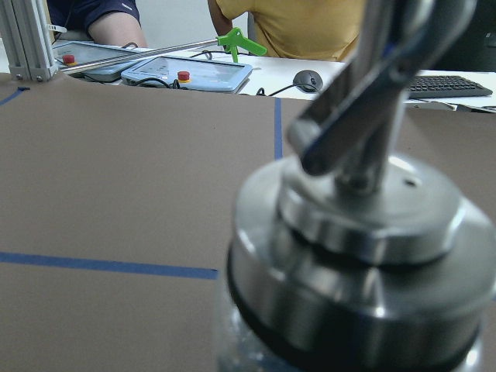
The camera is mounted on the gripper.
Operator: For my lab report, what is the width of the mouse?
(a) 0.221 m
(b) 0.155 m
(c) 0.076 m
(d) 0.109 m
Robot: c
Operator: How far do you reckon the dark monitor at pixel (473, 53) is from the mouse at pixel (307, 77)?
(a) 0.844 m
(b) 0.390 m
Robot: b
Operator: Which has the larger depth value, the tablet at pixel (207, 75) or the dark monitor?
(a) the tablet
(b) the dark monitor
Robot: a
